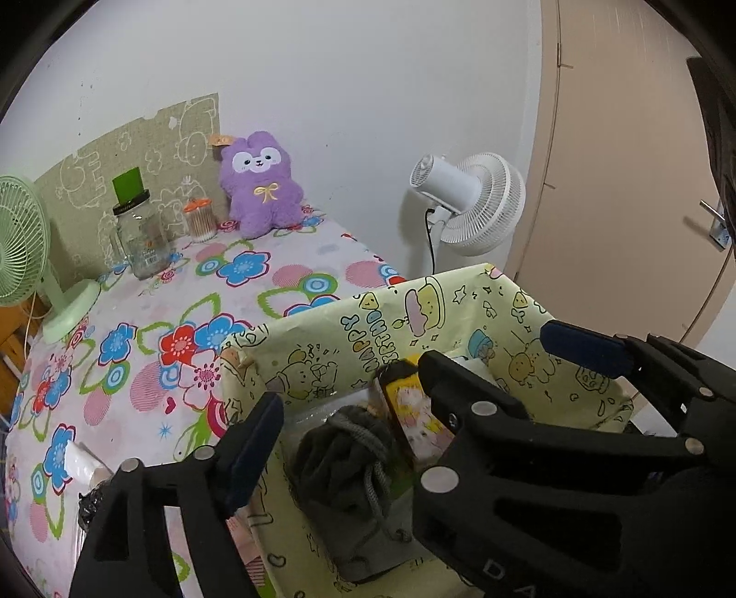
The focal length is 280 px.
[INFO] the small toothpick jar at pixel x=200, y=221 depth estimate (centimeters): 42.5
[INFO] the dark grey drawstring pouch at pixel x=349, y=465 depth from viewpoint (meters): 0.129
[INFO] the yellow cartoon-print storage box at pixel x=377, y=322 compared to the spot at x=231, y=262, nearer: yellow cartoon-print storage box at pixel x=377, y=322
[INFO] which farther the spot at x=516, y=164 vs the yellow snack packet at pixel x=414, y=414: spot at x=516, y=164
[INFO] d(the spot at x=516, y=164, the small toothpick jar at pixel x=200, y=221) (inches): 41.0
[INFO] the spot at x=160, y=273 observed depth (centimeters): 37.7
